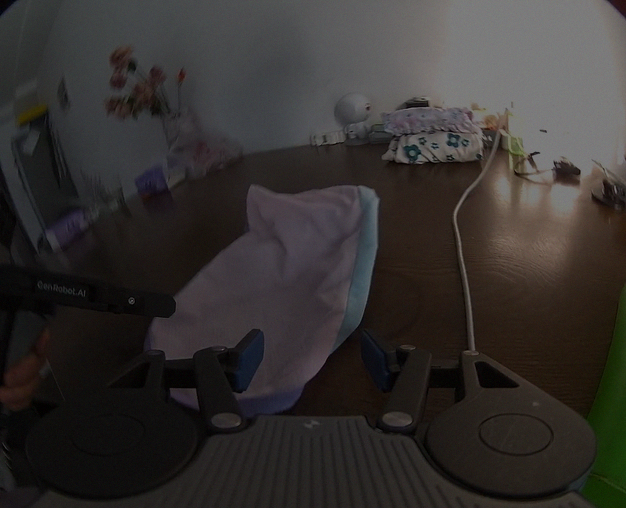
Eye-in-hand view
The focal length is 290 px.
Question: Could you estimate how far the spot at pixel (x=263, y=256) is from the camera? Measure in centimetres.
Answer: 26.1 cm

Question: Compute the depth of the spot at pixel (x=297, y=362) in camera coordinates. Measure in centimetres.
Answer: 16.5 cm

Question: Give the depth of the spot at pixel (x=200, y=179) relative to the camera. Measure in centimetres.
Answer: 76.8 cm

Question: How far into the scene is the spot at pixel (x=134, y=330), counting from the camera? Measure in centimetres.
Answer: 23.9 cm

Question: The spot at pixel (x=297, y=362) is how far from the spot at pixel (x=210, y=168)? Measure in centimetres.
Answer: 78.0 cm

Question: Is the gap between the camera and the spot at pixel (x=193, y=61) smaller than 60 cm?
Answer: no

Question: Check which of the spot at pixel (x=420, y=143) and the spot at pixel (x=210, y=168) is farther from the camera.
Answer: the spot at pixel (x=210, y=168)

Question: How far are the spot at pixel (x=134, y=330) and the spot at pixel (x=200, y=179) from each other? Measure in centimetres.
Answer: 63.1 cm

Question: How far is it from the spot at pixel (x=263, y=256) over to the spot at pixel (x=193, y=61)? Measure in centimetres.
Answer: 97.8 cm

